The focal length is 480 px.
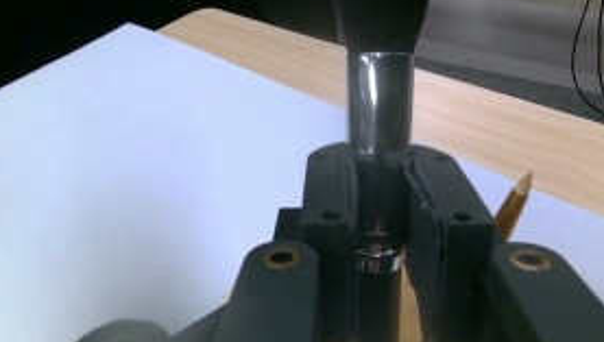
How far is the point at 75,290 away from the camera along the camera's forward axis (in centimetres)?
27.6

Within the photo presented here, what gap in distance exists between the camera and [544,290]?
0.061 meters

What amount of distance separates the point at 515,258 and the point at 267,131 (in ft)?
0.957

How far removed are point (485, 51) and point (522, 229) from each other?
1.524 m

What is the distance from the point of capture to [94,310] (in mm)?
263

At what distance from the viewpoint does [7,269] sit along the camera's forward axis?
299 millimetres

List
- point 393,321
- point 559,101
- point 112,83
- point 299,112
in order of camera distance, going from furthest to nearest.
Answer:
point 559,101 → point 112,83 → point 299,112 → point 393,321

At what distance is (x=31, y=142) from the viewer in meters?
0.400

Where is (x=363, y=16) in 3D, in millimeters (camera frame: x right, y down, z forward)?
(11, -26, 79)

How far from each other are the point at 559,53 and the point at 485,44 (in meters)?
0.256

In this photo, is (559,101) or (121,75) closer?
(121,75)

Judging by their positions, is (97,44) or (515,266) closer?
(515,266)

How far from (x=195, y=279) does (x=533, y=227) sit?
18.5 centimetres

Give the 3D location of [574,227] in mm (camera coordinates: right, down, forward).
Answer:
(144, 30, 239)

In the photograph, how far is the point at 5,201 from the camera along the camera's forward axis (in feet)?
1.147

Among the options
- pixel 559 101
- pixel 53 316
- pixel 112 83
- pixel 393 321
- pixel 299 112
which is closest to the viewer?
pixel 393 321

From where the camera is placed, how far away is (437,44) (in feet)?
5.686

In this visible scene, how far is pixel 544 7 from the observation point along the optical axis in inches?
54.80

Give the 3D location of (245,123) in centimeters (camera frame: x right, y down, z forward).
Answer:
(-4.2, -3.7, 36.5)

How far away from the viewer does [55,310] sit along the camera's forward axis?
268 millimetres

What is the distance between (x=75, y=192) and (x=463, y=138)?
277 mm

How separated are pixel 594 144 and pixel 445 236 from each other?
292 millimetres

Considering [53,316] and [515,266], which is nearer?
[515,266]
